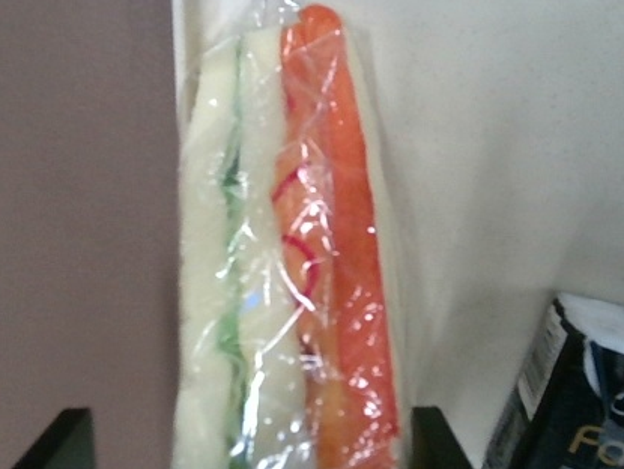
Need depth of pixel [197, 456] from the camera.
12 centimetres
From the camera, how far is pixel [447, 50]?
16 centimetres
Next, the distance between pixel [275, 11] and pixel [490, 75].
6 centimetres
